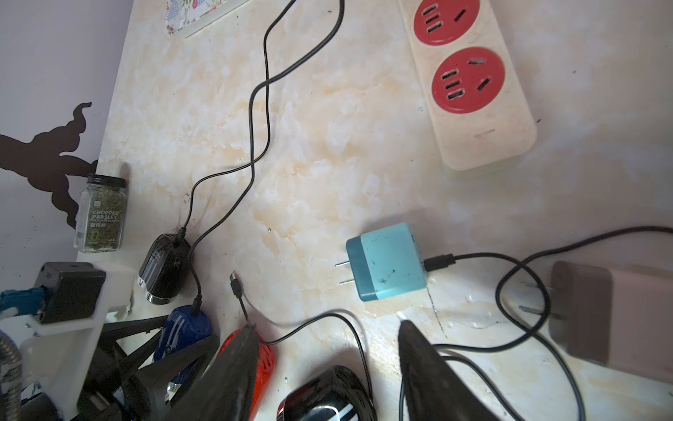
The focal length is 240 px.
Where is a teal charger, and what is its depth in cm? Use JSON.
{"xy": [384, 256], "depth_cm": 15.7}
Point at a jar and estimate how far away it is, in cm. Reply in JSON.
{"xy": [101, 211], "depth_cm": 34.7}
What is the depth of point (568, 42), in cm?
14.4
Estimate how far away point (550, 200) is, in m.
0.141
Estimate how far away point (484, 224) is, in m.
0.155
